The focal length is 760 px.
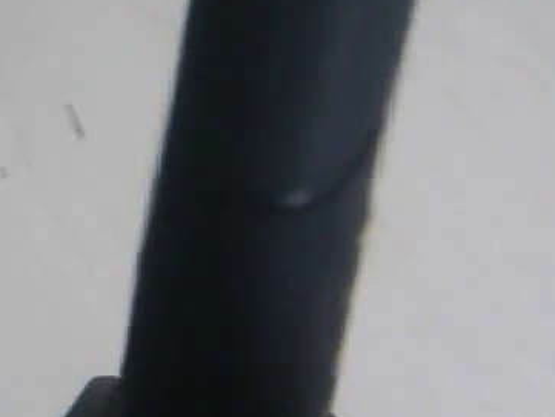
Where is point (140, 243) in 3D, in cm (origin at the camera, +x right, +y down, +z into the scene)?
(-4.8, 1.3, 26.5)

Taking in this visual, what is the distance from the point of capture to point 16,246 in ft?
0.883

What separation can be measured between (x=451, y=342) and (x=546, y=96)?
0.294 feet

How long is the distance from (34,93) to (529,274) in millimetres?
185

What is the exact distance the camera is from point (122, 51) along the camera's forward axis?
0.267 meters

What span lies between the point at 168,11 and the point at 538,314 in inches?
6.53

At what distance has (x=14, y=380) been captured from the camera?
271 mm

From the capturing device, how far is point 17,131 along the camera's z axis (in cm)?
26.7

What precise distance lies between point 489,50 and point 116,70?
0.421 ft

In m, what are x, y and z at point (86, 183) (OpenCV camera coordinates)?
(-0.069, -0.009, 0.269)

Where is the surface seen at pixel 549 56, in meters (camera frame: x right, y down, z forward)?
(0.090, -0.051, 0.269)

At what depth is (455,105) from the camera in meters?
0.269

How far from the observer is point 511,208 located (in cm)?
27.1

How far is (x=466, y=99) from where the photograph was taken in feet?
0.883

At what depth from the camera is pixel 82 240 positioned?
0.884ft

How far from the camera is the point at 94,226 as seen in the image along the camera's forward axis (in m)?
0.269

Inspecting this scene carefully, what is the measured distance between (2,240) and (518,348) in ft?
0.613

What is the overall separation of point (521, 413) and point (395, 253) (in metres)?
0.070
